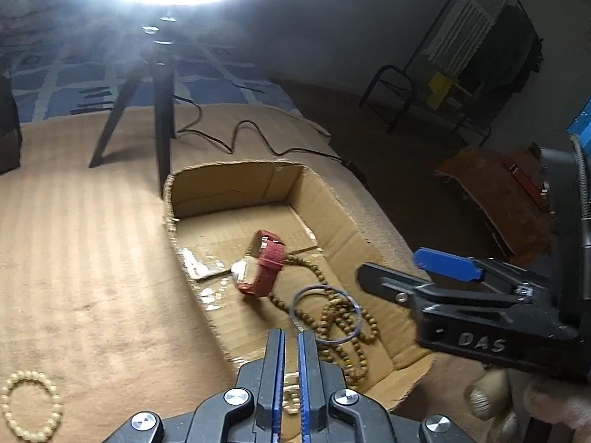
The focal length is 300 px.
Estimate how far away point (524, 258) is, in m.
1.232
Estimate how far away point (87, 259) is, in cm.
23.9
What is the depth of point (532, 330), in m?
0.093
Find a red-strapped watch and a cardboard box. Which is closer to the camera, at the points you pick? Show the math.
Red-strapped watch: at (271, 248), depth ≈ 24.4 cm
Cardboard box: at (220, 202), depth ≈ 32.1 cm
Compare the depths: 24.4 < 32.1
Answer: red-strapped watch
